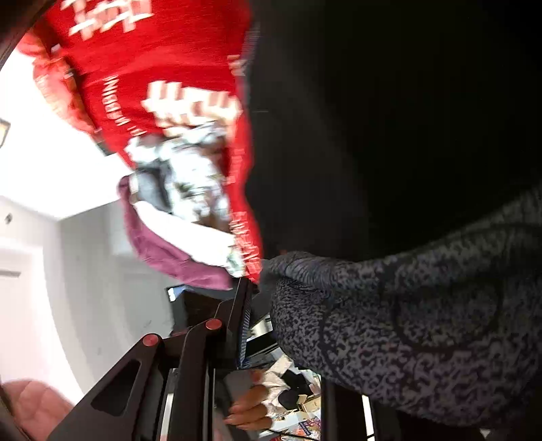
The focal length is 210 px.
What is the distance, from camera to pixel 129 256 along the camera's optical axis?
215.3cm

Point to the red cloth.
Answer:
(136, 68)

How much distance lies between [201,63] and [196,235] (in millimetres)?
513

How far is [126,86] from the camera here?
399 millimetres

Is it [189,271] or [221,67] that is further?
[189,271]

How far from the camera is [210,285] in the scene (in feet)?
2.77

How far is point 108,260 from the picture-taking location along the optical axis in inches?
80.71

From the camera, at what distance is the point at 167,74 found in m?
0.39

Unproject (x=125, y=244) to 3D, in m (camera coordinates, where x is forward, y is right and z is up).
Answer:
(2.164, -1.743, -0.166)

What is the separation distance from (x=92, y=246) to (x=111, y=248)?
0.32 m

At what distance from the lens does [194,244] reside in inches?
26.57

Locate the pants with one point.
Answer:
(423,322)

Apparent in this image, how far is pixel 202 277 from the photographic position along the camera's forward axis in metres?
0.81

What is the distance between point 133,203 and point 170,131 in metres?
0.34

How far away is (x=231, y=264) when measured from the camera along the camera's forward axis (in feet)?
2.29

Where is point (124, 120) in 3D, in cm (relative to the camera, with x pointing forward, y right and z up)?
(54.3, -50.6, 39.7)

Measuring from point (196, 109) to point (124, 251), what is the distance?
232.9 cm

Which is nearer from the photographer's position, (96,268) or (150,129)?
(150,129)

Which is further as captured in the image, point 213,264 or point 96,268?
point 96,268
